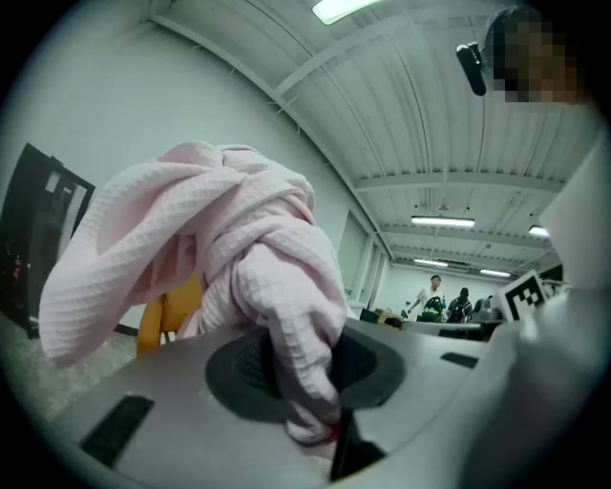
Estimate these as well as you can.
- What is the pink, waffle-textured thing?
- It is a bunched-up piece of soft fabric, like a towel.
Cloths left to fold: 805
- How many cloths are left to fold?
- 805 cloths
- What's the spatial distance between pixel (358, 298) and pixel (369, 185) in cm?
- 247 centimetres
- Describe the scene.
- A bunched pink cloth is held up close to the camera in a large indoor space with white walls and a ribbed ceiling with strip lights. A few people are visible in the background, and someone with a blurred face is at the upper right. A black-and-white square marker is on the right.
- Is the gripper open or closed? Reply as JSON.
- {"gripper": "closed"}
- Order pixel (358, 298) and the distant white hall at (420, 278) by distance to the camera: which is closest?
- Pixel (358, 298)
